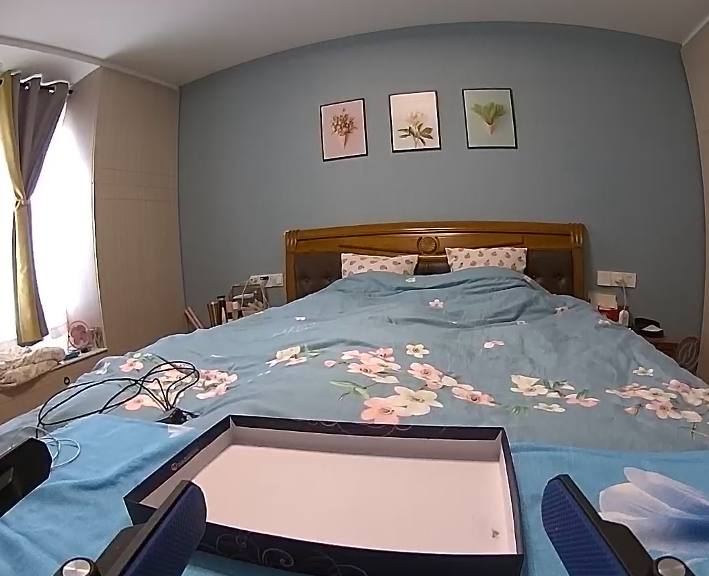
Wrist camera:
Question: Along the viewing direction, how far away is the box at (329, 560)?
a. 0.117 m b. 0.215 m c. 0.064 m
Answer: b

Question: What is the true 3D distance from the box at (329, 560) to the point at (646, 495)?
a. 0.061 m b. 0.275 m c. 0.580 m d. 0.130 m
Answer: b

Question: I need to know which is nearer the camera, the point at (149, 550) or the point at (126, 100).
a. the point at (126, 100) b. the point at (149, 550)
Answer: b

Question: What is the distance between the point at (383, 195) and the point at (333, 285), measured point to point?
a. 0.664 m b. 3.987 m c. 1.206 m d. 2.193 m
Answer: a

Question: Any idea how far the point at (126, 100) is from the point at (149, 550)?
a. 1.953 m b. 1.219 m c. 3.128 m
Answer: c

